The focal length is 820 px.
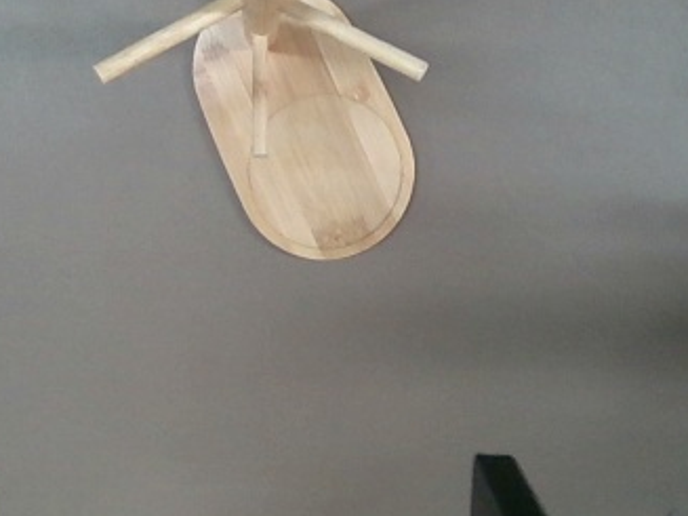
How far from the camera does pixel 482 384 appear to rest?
0.682 meters

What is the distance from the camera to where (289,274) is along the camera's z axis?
0.648m

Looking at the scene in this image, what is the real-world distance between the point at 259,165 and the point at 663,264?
0.337 m

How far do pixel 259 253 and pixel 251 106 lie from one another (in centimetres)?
11.6

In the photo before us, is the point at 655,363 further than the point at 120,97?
Yes

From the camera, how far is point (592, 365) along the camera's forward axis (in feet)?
2.264

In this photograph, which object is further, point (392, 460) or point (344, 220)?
point (392, 460)

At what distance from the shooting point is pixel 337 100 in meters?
0.619

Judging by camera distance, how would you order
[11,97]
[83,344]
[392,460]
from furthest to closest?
[392,460] → [83,344] → [11,97]

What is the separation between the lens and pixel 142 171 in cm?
62.0

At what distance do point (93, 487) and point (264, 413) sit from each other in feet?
0.495

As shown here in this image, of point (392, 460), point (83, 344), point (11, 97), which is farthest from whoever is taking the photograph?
point (392, 460)

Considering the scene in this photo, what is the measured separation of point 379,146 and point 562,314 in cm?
20.5

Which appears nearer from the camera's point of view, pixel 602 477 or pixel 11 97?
pixel 11 97

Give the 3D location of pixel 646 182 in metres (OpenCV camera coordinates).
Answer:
(0.241, -0.062, 0.668)

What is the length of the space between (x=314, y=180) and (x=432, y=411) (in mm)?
214

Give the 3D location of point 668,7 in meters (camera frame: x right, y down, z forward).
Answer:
(0.254, -0.197, 0.645)

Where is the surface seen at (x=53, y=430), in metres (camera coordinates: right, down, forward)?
(-0.233, 0.138, 0.649)

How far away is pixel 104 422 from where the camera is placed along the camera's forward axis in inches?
25.70

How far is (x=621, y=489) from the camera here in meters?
0.713

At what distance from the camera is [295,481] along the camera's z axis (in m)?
0.680

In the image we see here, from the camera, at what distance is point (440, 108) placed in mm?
638

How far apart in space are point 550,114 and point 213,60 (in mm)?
267
